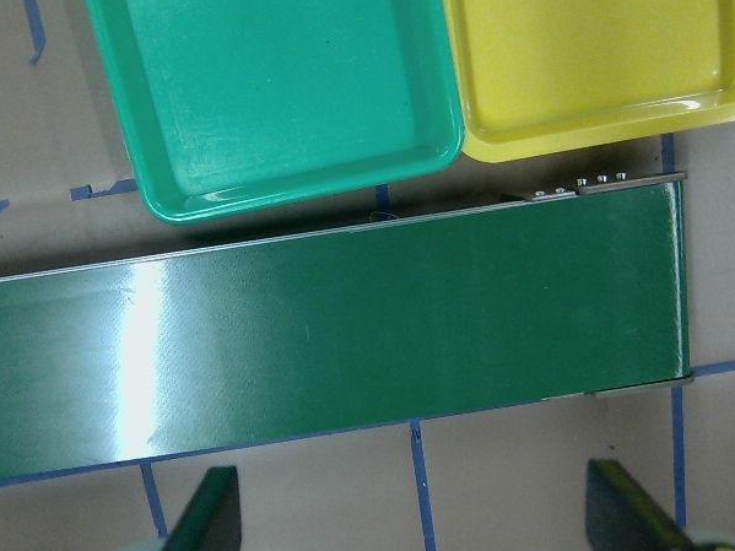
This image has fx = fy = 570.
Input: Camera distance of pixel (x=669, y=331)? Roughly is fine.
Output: Roughly 42 cm from the viewpoint.
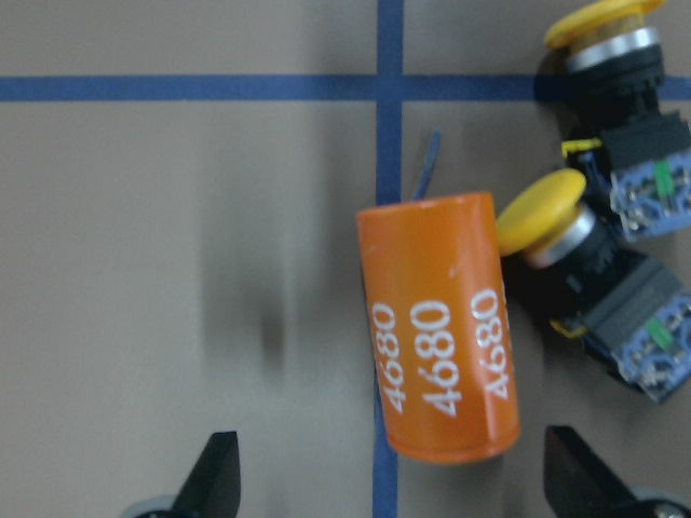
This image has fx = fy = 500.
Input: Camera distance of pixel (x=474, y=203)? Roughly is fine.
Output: Roughly 15 cm from the viewpoint.
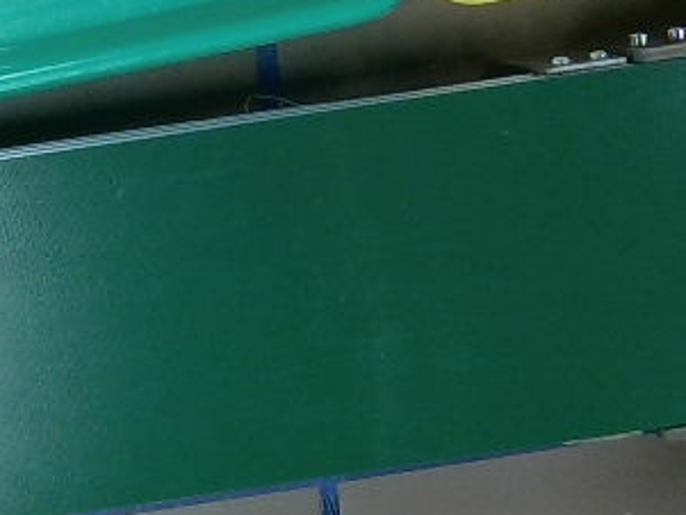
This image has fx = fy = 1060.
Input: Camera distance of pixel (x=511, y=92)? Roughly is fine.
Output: Roughly 41 cm from the viewpoint.
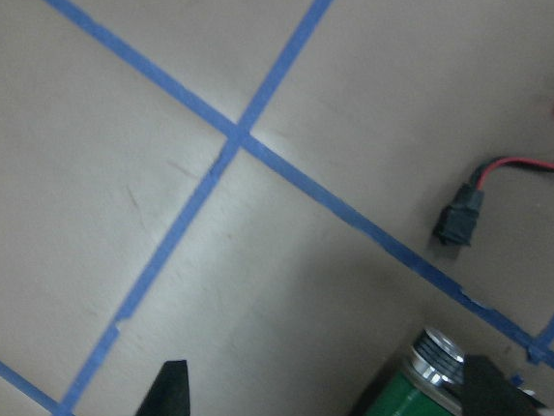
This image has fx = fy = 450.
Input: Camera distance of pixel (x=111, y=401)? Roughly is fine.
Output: Roughly 33 cm from the viewpoint.
